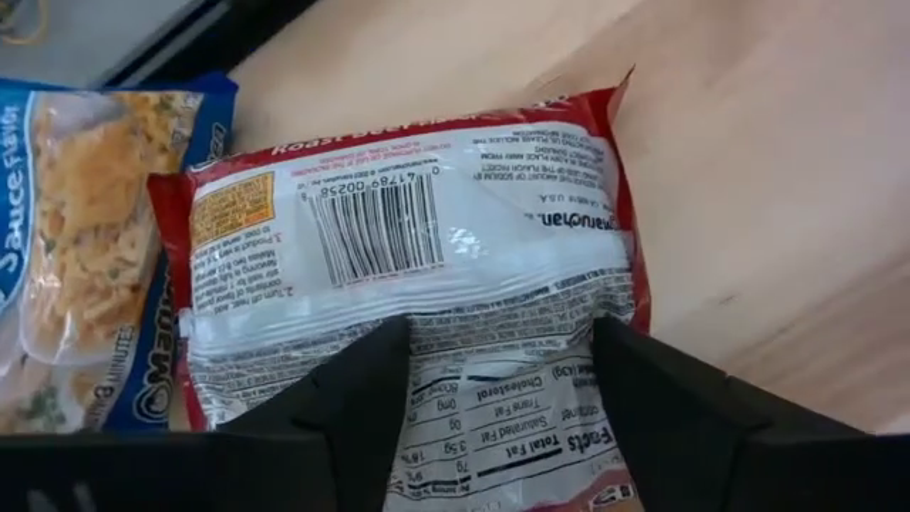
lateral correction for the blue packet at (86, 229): left
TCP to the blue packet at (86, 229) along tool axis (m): 0.04
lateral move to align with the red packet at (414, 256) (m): left 0.02
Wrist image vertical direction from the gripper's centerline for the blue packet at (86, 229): up
